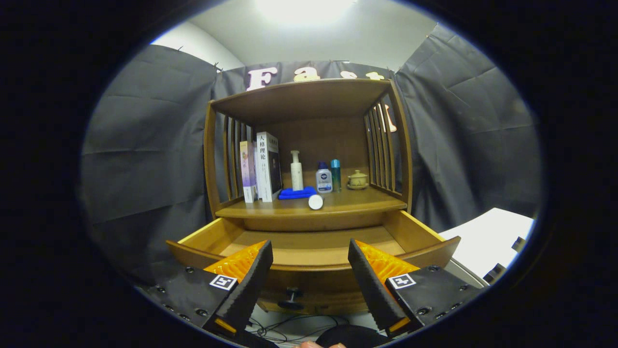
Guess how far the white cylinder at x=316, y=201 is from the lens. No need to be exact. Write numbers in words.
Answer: sixteen inches
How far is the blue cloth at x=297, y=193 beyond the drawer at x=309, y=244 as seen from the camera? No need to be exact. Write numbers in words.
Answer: six inches
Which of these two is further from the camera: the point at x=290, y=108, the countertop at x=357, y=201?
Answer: the point at x=290, y=108
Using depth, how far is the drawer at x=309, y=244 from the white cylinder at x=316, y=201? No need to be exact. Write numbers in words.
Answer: six inches
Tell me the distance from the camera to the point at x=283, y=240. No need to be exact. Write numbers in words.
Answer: seventeen inches
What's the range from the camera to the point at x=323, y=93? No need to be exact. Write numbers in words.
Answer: sixteen inches
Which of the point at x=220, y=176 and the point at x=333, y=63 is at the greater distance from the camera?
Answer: the point at x=333, y=63
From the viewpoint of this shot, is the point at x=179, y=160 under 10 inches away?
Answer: no
